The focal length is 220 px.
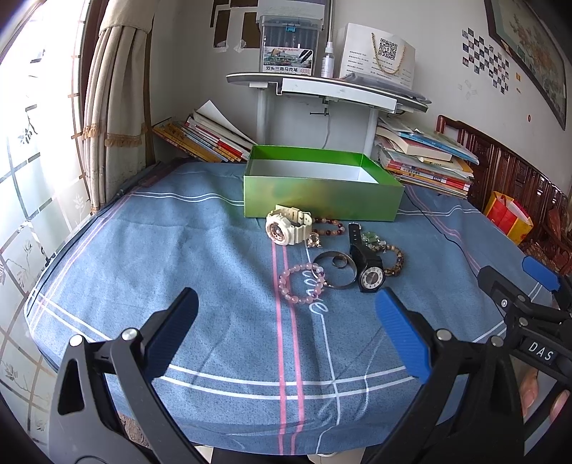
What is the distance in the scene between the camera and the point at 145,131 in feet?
1.368

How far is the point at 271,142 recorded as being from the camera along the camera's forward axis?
69.0 cm

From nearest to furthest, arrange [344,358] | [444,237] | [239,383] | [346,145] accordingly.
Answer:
[239,383]
[344,358]
[444,237]
[346,145]

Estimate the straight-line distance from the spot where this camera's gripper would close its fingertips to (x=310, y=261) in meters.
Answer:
0.153

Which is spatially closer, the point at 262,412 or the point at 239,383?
the point at 262,412

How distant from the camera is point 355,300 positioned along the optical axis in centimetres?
22.9

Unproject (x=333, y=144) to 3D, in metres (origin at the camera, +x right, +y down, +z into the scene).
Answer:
(0.162, -0.282, 0.706)

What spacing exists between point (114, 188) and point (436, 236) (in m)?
0.674

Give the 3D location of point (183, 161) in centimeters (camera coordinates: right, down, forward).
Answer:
(-29.3, -18.9, 56.3)

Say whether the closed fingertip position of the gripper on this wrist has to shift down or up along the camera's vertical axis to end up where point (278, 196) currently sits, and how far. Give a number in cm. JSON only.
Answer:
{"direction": "up", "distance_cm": 8.1}

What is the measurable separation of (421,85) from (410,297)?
773 millimetres

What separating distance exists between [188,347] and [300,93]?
453mm

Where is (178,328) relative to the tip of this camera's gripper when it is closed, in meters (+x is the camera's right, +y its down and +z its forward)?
(-0.047, 0.010, -0.050)

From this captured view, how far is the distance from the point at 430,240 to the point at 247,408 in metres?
0.382

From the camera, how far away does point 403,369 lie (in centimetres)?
15.4

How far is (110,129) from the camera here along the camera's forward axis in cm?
29.2

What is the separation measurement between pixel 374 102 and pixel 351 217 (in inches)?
9.85

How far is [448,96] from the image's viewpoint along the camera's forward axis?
577 mm

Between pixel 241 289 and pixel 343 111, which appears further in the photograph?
pixel 343 111

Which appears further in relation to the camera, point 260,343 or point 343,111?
point 343,111

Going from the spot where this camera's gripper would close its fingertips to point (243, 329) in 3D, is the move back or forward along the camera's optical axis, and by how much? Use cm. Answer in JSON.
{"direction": "forward", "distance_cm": 6.0}

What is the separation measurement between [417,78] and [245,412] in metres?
0.953

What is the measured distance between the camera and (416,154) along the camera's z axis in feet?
1.544

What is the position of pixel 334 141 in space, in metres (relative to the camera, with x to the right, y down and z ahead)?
(0.167, -0.291, 0.699)

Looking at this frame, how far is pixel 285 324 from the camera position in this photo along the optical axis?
19.7cm

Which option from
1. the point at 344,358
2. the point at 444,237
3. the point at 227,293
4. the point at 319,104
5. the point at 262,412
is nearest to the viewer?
the point at 262,412

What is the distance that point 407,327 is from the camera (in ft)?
0.244
